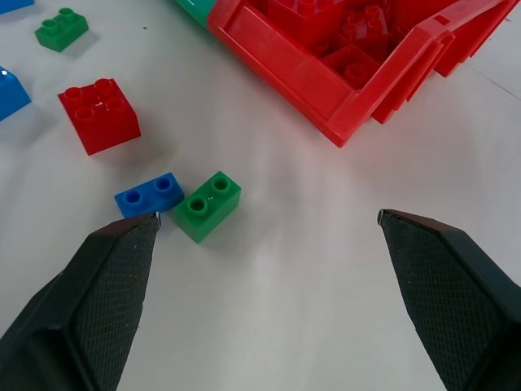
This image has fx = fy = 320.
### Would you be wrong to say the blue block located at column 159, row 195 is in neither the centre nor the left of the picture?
yes

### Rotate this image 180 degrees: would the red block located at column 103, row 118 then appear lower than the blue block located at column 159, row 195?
yes

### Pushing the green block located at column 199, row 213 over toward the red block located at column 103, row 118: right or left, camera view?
left

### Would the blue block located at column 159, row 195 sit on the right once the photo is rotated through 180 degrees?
yes

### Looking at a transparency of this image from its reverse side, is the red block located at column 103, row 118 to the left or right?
right

